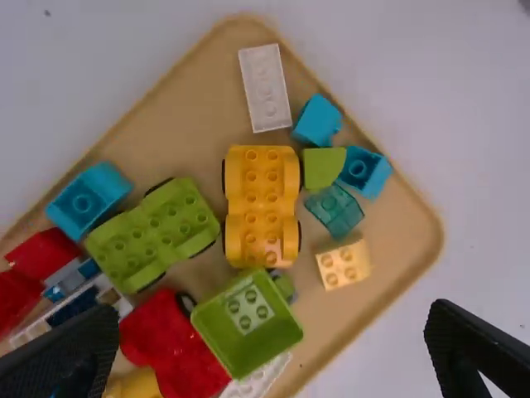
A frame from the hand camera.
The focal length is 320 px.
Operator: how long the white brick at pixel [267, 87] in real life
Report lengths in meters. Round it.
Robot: 0.07 m
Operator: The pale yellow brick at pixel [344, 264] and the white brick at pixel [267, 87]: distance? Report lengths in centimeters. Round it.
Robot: 16 cm
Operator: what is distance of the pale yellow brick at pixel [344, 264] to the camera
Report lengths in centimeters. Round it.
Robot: 27 cm
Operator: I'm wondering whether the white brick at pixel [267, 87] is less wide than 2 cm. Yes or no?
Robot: no
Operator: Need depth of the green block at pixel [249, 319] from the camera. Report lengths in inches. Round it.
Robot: 10 in
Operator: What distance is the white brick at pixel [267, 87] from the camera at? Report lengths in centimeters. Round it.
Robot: 26 cm
